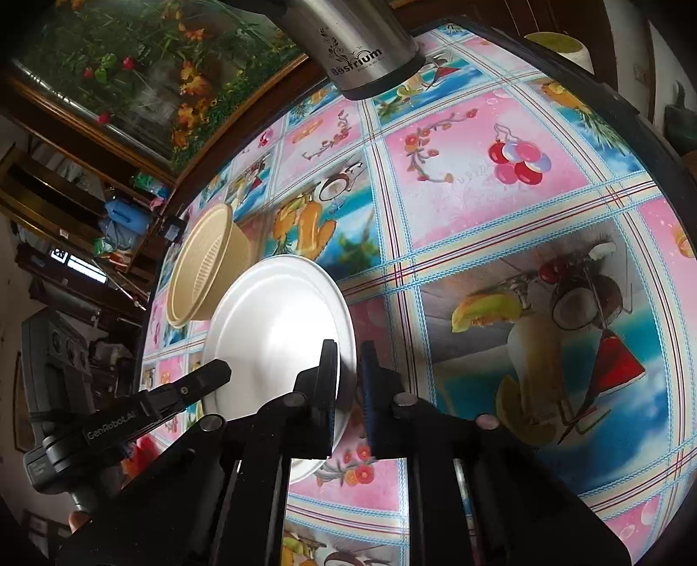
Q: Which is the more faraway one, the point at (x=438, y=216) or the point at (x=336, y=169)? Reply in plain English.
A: Comparing how far the point at (x=438, y=216) and the point at (x=336, y=169) are from the camera, the farther is the point at (x=336, y=169).
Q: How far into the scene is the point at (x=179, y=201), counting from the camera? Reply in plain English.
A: The point at (x=179, y=201) appears at a camera distance of 128.3 cm.
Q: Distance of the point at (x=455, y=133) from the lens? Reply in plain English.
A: The point at (x=455, y=133) has a depth from the camera of 17.0 cm.
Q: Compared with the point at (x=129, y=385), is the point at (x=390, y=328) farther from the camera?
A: No
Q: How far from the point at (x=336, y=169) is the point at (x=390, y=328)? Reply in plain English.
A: The distance separating the point at (x=390, y=328) and the point at (x=336, y=169) is roughly 16.5 cm.
